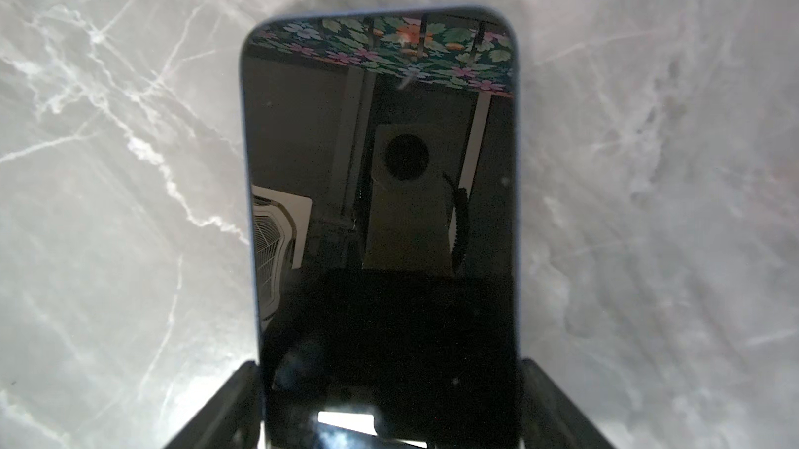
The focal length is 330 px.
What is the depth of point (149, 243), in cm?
10.3
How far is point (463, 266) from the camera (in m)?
0.089
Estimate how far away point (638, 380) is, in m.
0.103
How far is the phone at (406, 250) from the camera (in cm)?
9.1
